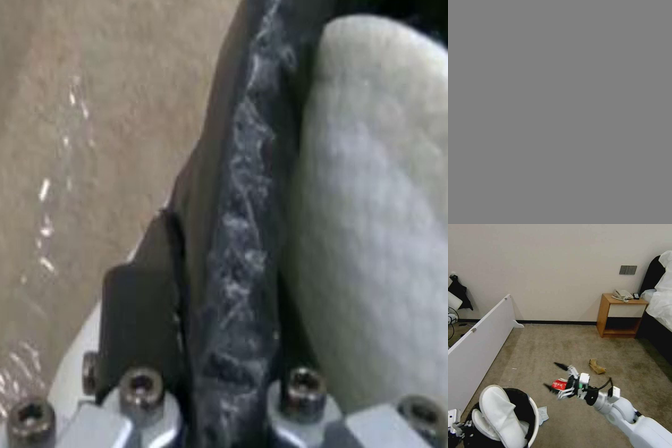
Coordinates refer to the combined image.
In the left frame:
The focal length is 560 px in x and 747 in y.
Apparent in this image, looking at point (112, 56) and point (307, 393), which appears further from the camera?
point (112, 56)

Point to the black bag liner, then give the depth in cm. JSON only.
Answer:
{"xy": [240, 305], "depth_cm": 10.2}

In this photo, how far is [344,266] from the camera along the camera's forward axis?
12.4cm

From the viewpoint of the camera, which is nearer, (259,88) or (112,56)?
(259,88)

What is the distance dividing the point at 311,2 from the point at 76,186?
18.13 inches

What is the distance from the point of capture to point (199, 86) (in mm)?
643

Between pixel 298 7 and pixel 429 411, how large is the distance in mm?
65

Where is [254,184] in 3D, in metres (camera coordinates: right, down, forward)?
(0.005, -0.006, 0.110)

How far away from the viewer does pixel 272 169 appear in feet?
0.370

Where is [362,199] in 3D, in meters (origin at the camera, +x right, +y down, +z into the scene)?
(0.027, -0.004, 0.119)

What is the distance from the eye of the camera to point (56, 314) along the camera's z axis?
1.654ft

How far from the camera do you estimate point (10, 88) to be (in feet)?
1.861

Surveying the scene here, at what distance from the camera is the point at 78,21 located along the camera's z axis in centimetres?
62.2

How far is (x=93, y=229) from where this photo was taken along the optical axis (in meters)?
0.544

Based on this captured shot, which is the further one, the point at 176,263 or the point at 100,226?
the point at 100,226

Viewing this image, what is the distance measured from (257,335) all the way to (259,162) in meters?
0.026

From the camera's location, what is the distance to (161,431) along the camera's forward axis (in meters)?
0.091

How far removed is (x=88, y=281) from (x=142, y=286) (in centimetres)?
42.8
